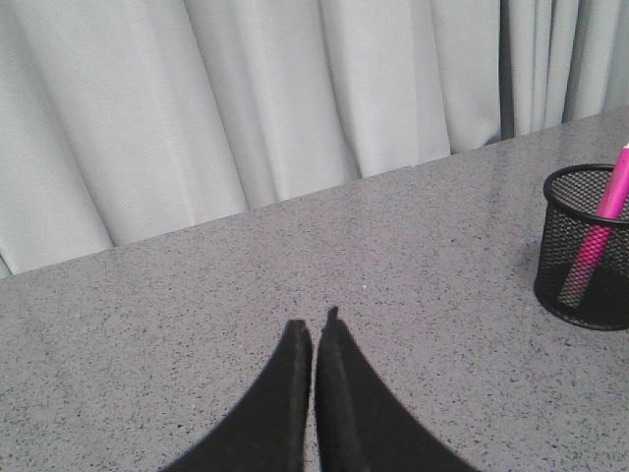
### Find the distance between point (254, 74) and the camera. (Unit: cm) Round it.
52 cm

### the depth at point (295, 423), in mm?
71 mm

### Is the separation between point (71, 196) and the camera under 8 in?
no

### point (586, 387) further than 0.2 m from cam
yes

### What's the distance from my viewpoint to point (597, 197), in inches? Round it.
15 in

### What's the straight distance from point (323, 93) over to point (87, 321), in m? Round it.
0.35 m

